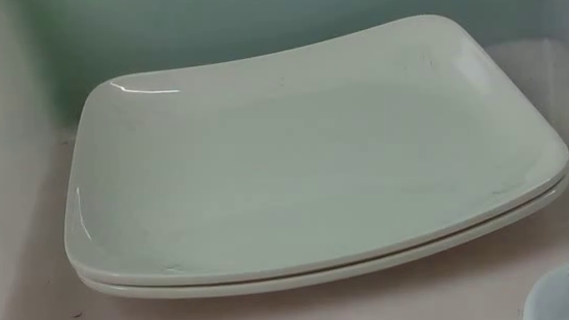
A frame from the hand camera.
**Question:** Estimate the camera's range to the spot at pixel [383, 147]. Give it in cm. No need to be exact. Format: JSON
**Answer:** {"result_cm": 49}

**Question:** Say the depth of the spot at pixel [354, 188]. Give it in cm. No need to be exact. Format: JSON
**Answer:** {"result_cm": 46}

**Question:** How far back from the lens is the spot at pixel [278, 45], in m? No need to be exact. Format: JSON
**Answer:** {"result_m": 0.62}

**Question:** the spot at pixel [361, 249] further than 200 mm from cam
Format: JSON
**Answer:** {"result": true}

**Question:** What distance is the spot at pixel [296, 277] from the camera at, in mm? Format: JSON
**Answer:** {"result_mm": 398}

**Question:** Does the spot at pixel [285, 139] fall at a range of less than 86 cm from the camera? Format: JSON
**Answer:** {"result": true}

